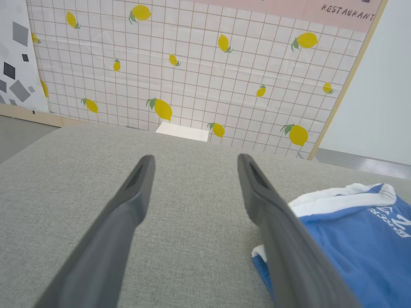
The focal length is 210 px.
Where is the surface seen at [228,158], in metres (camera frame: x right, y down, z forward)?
(0.039, 0.006, 0.383)

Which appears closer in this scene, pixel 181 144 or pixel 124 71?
pixel 181 144

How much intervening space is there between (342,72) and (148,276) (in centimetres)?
89.3

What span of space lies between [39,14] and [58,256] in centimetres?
97.0

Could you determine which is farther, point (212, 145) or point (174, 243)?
point (212, 145)

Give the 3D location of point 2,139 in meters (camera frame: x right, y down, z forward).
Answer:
(-0.939, -0.066, 0.861)

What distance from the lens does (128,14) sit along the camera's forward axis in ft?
2.330

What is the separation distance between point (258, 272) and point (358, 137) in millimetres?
1135

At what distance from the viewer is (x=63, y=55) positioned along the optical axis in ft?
2.624

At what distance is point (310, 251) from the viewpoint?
6.6cm

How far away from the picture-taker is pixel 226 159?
37.6 centimetres

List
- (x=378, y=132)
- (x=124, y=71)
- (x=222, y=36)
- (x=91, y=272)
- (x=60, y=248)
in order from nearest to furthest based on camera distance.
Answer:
1. (x=91, y=272)
2. (x=60, y=248)
3. (x=222, y=36)
4. (x=124, y=71)
5. (x=378, y=132)

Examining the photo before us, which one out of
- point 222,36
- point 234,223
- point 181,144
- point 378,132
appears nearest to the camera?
point 234,223

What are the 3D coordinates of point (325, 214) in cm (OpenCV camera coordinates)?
(14.5, 7.4, 26.9)

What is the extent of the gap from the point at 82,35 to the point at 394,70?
128.5cm

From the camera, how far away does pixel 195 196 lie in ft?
0.924

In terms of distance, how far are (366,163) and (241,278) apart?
1.250 metres

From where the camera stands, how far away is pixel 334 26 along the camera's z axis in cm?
70.1

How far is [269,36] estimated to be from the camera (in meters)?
0.730

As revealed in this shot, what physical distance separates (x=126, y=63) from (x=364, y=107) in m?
1.070

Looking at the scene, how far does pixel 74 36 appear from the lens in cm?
75.7

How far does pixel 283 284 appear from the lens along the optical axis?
0.066 meters

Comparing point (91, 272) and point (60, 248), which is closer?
point (91, 272)
